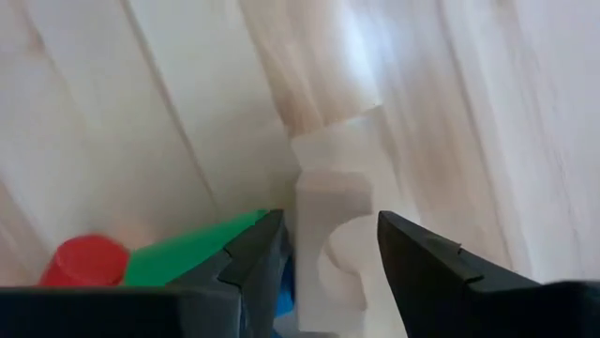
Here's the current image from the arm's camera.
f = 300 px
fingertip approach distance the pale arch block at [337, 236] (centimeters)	0.8
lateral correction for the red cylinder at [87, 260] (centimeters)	left 10.7
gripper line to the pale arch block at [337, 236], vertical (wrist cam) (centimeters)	down 1.0
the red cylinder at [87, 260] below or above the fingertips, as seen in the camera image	below
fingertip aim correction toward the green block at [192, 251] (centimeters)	left 5.7, then down 1.9
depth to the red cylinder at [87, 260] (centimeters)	13.3
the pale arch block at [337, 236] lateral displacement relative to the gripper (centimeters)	right 0.2
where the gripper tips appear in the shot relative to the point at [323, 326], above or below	above
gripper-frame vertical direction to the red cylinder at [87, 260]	down
